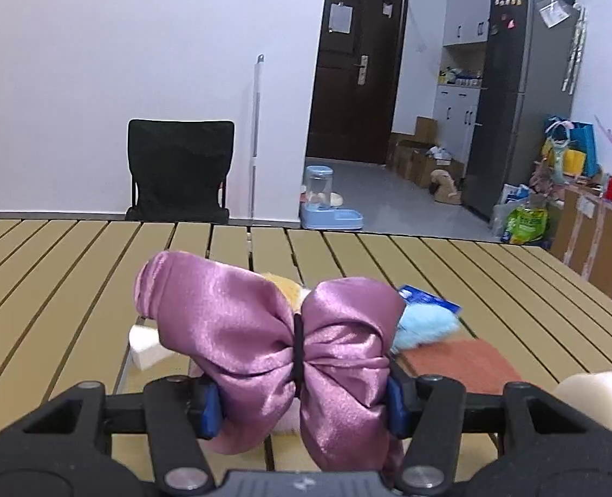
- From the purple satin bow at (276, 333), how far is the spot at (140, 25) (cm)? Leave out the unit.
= 179.6
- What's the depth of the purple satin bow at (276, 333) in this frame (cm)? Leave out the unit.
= 11.7
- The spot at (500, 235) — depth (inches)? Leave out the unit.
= 93.8
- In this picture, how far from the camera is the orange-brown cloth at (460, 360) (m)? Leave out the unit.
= 0.316
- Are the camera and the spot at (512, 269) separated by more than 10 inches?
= Yep
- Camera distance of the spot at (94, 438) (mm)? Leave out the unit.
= 68
